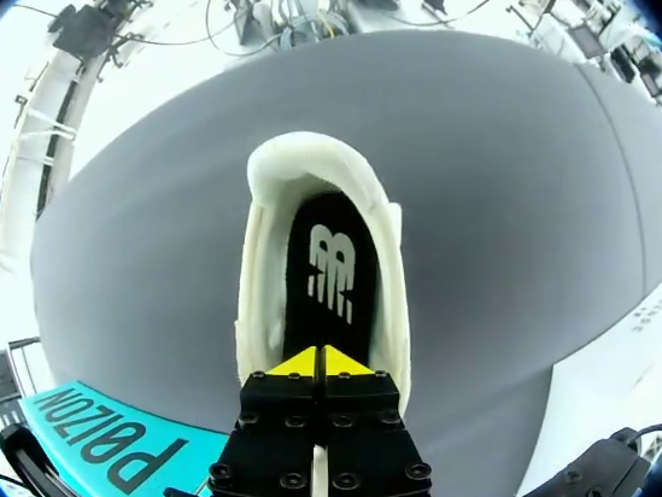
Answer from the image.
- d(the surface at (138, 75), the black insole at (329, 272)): 59.4 in
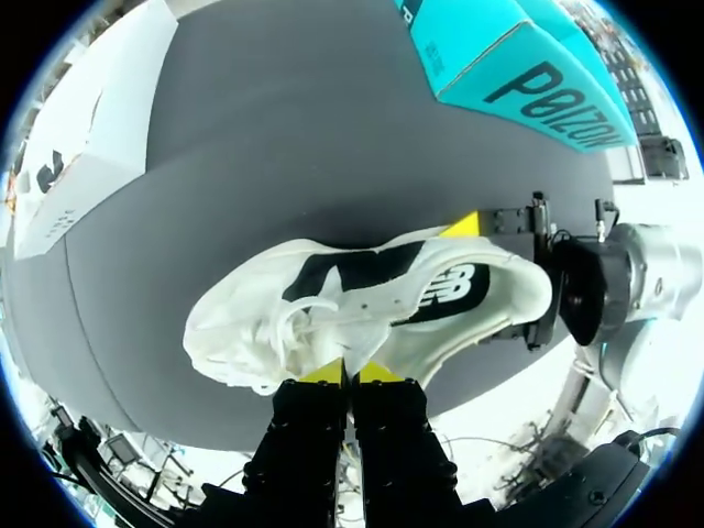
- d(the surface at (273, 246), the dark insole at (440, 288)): 5.9 in
